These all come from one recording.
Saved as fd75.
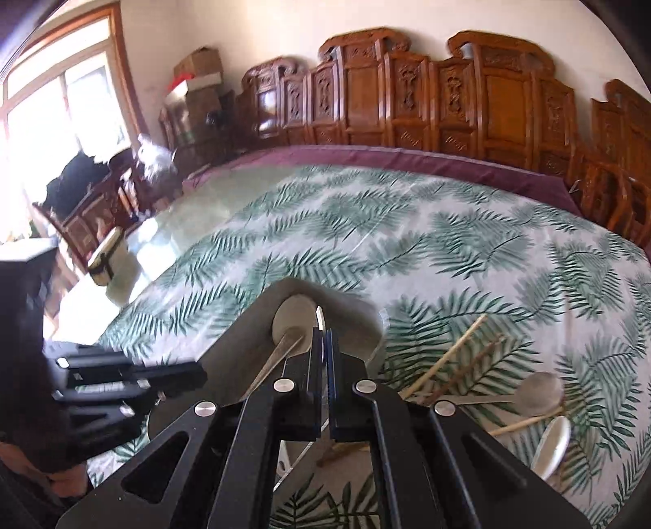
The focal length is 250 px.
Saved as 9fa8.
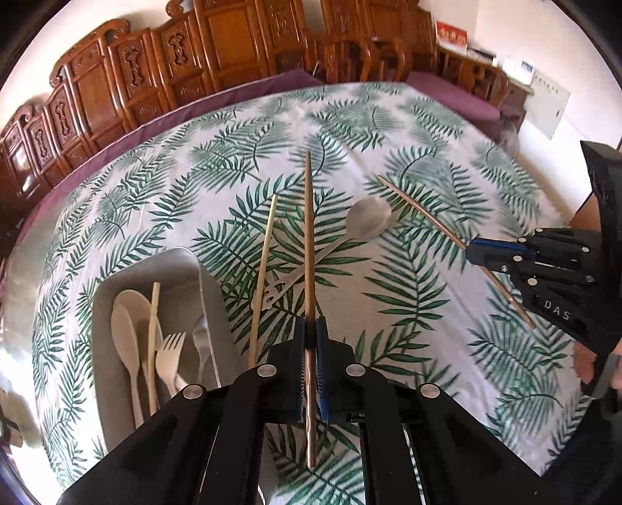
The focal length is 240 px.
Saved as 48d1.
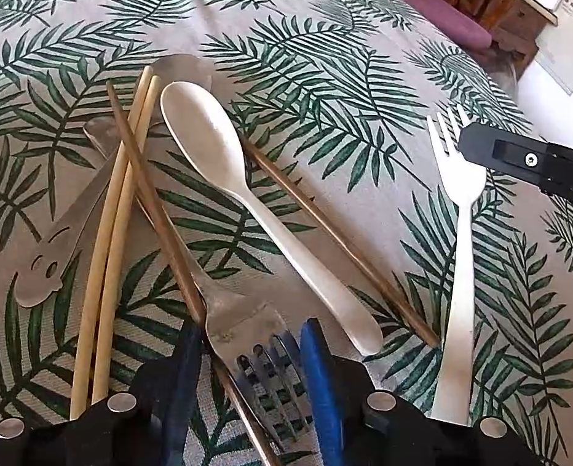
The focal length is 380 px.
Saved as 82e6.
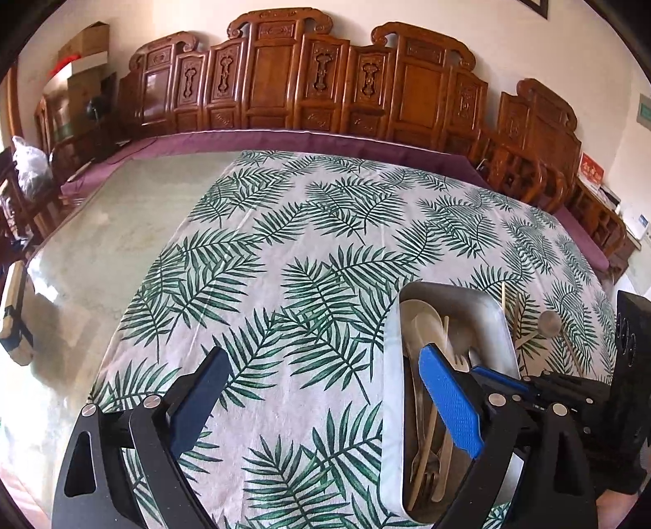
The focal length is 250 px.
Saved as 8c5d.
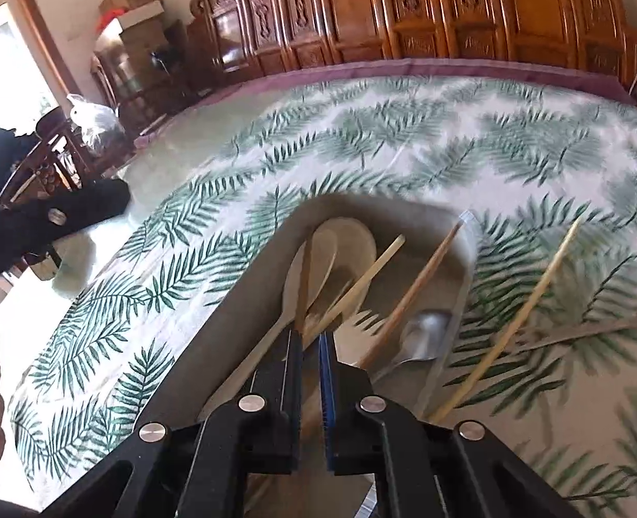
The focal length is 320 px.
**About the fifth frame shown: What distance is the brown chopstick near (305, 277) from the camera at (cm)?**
Approximately 21.1 centimeters.

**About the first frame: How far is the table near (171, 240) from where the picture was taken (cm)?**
Approximately 50.0 centimeters.

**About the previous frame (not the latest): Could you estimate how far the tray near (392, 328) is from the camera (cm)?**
Approximately 20.8 centimeters.

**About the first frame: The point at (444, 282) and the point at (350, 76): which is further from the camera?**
The point at (350, 76).

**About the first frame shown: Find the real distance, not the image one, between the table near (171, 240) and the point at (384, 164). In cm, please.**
Approximately 78.2 centimeters.

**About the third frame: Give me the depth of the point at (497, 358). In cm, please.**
Approximately 16.7 centimeters.

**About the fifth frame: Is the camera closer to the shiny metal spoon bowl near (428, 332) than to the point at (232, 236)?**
Yes.

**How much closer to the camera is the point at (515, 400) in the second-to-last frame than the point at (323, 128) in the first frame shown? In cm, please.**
117.7 centimeters.

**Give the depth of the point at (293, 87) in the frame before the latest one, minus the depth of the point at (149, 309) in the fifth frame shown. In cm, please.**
70.2 centimeters.

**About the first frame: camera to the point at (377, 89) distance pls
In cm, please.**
Approximately 96.3 centimeters.

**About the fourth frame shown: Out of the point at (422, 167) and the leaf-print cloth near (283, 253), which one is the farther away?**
The point at (422, 167).

